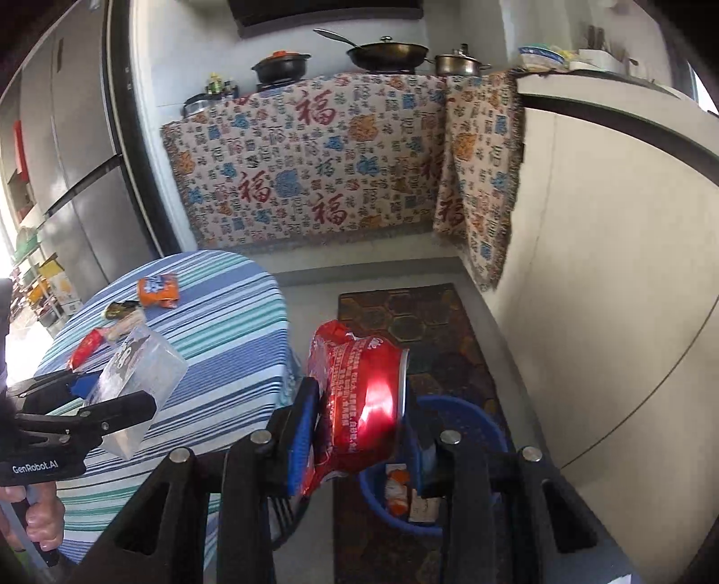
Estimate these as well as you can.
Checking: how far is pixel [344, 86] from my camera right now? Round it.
64 centimeters

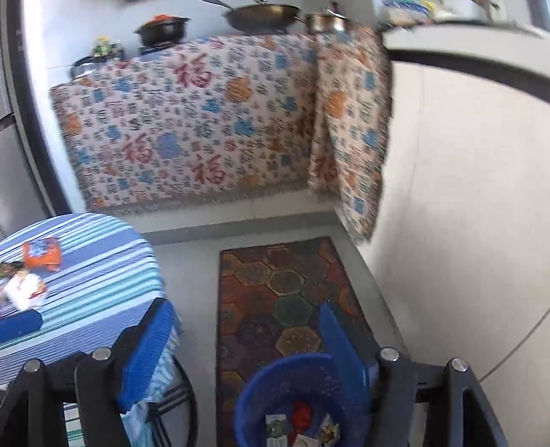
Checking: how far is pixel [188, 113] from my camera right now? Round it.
80 centimeters

